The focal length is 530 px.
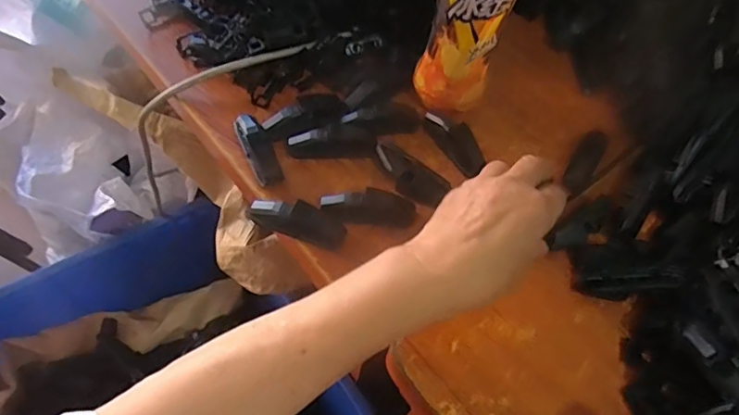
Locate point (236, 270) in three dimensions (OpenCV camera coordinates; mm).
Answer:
(-151, 72, 603)

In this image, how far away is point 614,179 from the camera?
1.538ft

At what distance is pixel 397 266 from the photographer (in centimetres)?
32.0

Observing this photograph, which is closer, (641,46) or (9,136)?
(641,46)

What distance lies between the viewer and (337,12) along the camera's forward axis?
510 mm

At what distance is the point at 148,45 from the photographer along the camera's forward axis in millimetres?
516

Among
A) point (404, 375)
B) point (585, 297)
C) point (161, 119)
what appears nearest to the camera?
point (404, 375)

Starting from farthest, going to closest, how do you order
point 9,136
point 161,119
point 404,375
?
point 9,136 > point 161,119 > point 404,375

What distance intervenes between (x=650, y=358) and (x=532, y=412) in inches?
3.88

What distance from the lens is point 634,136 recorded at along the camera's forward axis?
49.5 cm

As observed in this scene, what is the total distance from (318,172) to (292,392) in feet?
0.626

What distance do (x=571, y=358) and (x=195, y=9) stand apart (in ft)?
1.518

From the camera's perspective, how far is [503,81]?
0.529 metres

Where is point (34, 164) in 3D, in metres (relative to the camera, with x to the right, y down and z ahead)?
(-0.484, -0.062, 0.769)

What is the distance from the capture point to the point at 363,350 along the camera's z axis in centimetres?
31.4

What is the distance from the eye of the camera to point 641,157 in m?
0.472

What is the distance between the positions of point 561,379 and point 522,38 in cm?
36.0

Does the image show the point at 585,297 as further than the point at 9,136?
No

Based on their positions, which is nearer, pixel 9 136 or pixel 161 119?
pixel 161 119

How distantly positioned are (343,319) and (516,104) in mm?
307

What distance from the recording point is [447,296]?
0.318 metres

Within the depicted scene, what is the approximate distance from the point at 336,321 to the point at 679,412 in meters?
0.242

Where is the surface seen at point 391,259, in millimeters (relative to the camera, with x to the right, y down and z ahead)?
(13, 32, 328)
